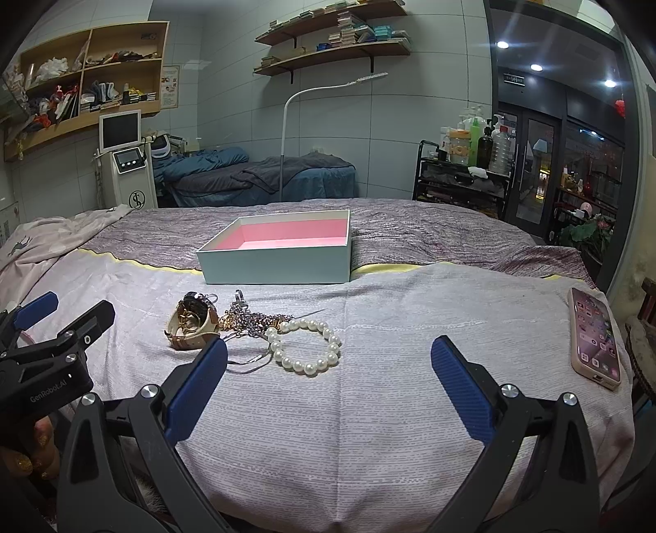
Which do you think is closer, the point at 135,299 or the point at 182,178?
the point at 135,299

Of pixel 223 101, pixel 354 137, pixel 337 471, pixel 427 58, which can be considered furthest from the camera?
pixel 223 101

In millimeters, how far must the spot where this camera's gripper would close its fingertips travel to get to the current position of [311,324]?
96

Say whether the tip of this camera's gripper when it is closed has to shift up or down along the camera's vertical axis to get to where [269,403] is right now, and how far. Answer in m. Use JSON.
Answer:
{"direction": "down", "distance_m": 0.063}

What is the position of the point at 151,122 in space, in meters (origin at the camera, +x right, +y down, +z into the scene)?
(-2.024, -1.640, 2.025)

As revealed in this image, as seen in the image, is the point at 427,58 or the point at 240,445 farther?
the point at 427,58

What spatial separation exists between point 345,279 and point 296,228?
172 mm

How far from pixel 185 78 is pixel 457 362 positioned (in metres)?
3.595

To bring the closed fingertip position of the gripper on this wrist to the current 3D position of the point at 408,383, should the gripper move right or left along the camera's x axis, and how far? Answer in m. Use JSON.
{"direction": "right", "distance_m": 0.059}

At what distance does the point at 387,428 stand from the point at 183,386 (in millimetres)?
129

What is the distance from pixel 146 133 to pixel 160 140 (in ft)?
0.723

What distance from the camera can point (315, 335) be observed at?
0.714 ft

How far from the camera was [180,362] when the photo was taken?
196mm

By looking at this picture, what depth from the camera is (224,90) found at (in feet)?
6.693

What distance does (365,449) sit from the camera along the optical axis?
0.403 feet

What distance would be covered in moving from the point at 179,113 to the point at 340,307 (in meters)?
3.313

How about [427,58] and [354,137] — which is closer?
[427,58]

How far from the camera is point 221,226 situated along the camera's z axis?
543 millimetres

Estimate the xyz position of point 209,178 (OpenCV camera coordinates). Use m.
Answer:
(-0.749, -0.550, 1.411)

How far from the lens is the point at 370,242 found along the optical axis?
410 mm

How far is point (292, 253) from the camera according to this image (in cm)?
29.2

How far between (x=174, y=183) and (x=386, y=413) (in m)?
2.072

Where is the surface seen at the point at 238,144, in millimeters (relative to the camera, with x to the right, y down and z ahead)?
(-889, -1194, 2199)

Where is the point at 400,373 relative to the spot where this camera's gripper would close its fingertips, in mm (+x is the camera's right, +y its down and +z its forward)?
(55, 46, 45)

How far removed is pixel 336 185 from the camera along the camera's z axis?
50.37 inches

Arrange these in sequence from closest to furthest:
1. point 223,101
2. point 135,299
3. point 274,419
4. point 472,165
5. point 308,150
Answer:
point 274,419 → point 135,299 → point 472,165 → point 308,150 → point 223,101

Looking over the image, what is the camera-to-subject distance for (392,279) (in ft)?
0.943
